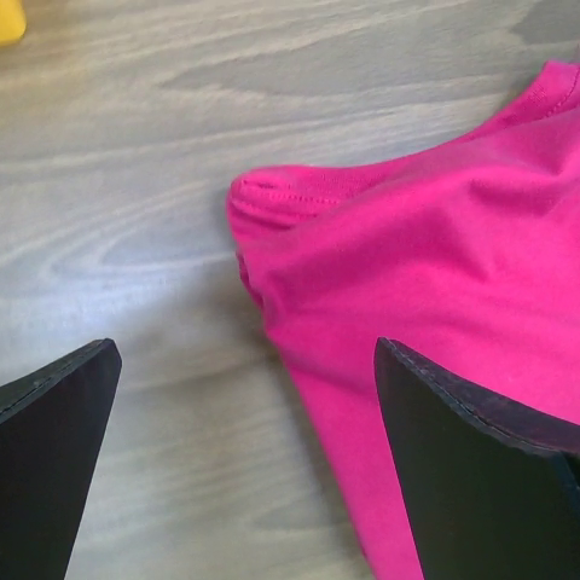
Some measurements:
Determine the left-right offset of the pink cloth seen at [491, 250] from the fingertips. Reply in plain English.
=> Measured sideways from the fingers, the position of the pink cloth seen at [491, 250] is 10.8 cm right.
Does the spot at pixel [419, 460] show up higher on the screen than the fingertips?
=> No.
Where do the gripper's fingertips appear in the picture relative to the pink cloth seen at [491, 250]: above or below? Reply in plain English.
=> The gripper's fingertips appear below the pink cloth seen at [491, 250] in the picture.
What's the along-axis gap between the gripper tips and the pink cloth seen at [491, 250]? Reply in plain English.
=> For the fingertips to be even with the pink cloth seen at [491, 250], the arm must advance 6.7 cm.
